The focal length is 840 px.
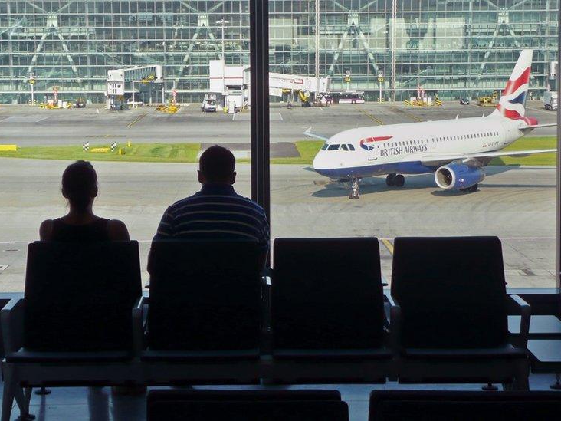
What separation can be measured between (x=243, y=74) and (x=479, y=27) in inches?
68.7

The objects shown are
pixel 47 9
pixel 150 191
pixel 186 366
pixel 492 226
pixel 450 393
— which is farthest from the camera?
pixel 492 226

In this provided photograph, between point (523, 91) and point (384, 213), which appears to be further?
point (384, 213)

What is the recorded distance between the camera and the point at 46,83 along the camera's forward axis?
17.8 feet

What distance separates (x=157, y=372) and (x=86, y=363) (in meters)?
0.28

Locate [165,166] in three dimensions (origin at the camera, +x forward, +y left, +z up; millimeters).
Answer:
(6697, 913, 348)

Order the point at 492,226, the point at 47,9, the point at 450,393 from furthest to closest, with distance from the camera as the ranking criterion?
1. the point at 492,226
2. the point at 47,9
3. the point at 450,393

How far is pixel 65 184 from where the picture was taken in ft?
11.8

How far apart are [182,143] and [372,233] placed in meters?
4.05

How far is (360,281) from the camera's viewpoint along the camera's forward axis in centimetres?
347

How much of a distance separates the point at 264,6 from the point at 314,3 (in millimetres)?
618

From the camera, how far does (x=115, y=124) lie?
5897 mm

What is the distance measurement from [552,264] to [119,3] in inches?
128

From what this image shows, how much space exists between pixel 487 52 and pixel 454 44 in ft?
0.79

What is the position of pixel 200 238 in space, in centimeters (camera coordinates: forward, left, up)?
(366, 35, -12)

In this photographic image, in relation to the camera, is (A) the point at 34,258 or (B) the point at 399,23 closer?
(A) the point at 34,258

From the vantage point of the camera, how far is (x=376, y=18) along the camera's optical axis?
5.69 m

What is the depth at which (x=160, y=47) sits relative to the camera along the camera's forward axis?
551cm

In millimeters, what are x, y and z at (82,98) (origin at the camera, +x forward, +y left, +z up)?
(5606, 1326, 749)

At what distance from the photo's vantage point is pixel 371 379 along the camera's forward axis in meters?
3.35

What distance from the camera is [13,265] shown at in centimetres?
716

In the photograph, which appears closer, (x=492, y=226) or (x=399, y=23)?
(x=399, y=23)

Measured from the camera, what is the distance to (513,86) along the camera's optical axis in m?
5.77
